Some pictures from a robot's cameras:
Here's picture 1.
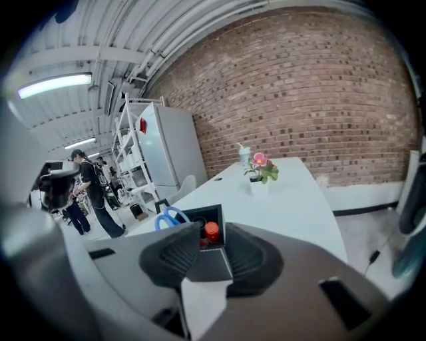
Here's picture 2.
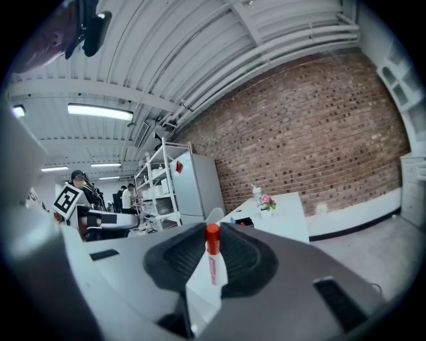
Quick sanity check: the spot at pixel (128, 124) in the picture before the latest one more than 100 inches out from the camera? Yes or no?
no
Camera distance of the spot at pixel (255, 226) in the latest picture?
The camera is 21.6 inches from the spot at pixel (255, 226) in the latest picture.
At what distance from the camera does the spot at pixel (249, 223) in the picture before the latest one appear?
Depth: 10.1 inches.
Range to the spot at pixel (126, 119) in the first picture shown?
It's 49.4 inches away.
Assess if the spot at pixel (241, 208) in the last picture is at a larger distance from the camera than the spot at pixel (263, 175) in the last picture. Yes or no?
no
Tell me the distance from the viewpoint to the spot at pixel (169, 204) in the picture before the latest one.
I'd estimate 33.5 inches.
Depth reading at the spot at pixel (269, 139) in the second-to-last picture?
About 35.8 inches.
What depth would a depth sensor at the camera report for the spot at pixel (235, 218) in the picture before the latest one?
11.5 inches or so.
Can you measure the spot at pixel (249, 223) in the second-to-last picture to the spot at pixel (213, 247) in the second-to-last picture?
It comes to 7.7 inches.
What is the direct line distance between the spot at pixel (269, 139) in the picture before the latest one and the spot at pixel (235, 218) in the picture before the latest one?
36.1 inches or so.
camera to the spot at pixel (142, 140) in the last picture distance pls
It's 94.3 inches away.
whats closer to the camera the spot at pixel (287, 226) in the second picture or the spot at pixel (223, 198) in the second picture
It looks like the spot at pixel (287, 226) in the second picture is nearer.
